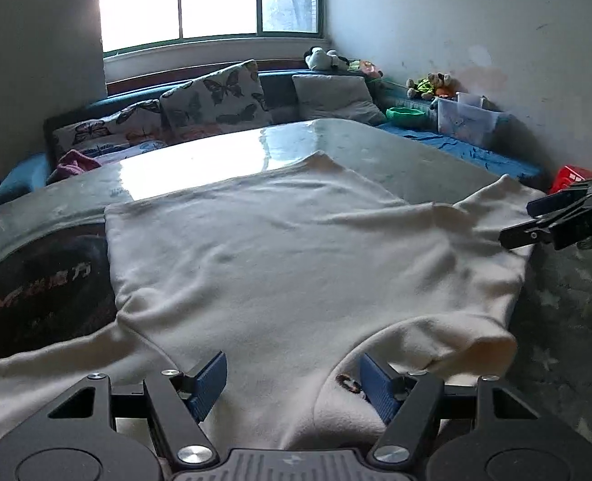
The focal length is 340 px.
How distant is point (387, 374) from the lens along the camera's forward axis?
0.10 m

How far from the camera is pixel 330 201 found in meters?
0.34

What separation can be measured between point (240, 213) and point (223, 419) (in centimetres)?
21.2

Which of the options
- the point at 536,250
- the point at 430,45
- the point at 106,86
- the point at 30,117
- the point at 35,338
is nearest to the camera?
the point at 35,338

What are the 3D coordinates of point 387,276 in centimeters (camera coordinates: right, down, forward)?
(6.5, 2.4, 23.2)

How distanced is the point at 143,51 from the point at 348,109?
1600 millimetres

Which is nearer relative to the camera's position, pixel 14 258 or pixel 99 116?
pixel 14 258

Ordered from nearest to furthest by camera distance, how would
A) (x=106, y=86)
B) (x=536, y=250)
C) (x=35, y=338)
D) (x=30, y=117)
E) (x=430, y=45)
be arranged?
(x=35, y=338) → (x=536, y=250) → (x=30, y=117) → (x=106, y=86) → (x=430, y=45)

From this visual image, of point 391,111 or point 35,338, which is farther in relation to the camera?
point 391,111

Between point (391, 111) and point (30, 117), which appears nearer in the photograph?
point (30, 117)

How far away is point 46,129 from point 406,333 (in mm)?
1985

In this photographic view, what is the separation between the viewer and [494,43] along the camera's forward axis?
64.08 inches

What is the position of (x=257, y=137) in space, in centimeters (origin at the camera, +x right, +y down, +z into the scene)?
(-6.9, -19.1, 59.9)

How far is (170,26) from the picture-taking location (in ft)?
7.25

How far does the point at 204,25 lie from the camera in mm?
2357

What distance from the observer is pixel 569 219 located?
0.622 ft

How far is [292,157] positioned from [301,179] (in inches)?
4.39

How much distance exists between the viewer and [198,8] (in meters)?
2.25

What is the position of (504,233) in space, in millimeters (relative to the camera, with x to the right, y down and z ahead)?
(184, -11, 257)

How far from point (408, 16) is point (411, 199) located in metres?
2.55

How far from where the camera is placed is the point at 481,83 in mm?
1837

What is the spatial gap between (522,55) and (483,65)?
0.30 m

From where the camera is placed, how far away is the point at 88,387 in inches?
2.99
